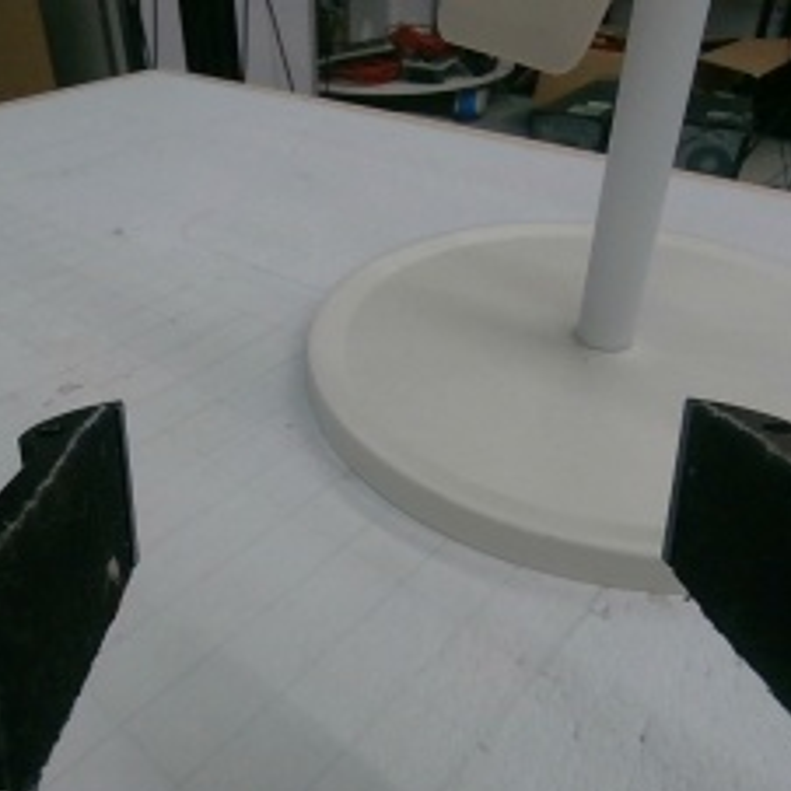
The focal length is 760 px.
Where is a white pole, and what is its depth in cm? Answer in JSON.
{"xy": [663, 36], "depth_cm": 20.1}
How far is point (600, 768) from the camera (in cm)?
15.1
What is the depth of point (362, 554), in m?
0.20
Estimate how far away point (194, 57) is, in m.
1.47
